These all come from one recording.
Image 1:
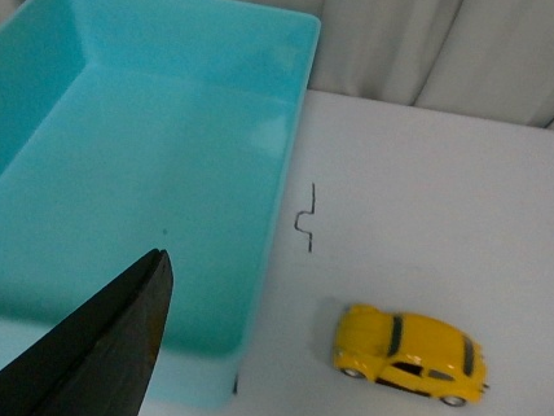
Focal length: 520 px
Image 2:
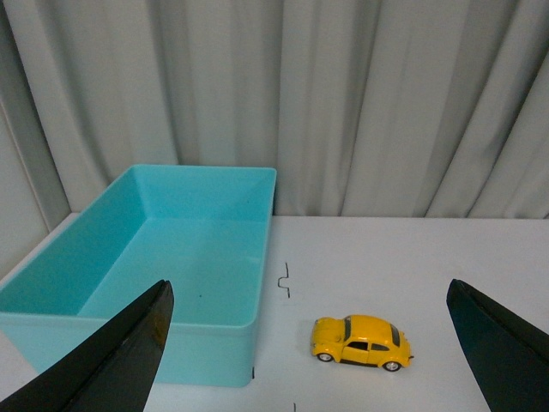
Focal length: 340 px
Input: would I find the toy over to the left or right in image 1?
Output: Right.
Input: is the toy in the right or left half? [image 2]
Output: Right.
